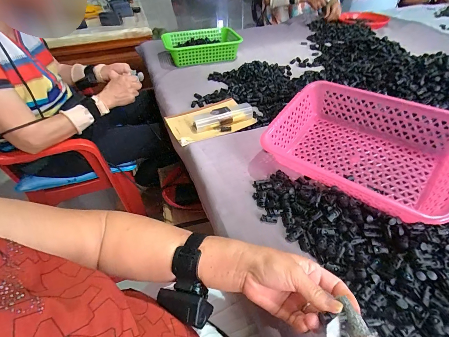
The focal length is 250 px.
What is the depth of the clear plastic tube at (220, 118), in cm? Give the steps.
Edges: (193, 125), (253, 109)
Physical size ≈ 16.1 cm
Size in pixels = sqrt((253 - 193)^2 + (125 - 109)^2) = 62 px
Distance from the camera = focal length * physical size / size in pixels = 250 * 16.1 / 62 = 64.9 cm
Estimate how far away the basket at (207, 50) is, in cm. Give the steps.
Edges: (164, 49), (242, 39)
Physical size ≈ 31.9 cm
Size in pixels = sqrt((242 - 164)^2 + (49 - 39)^2) = 79 px
Distance from the camera = focal length * physical size / size in pixels = 250 * 31.9 / 79 = 100.9 cm
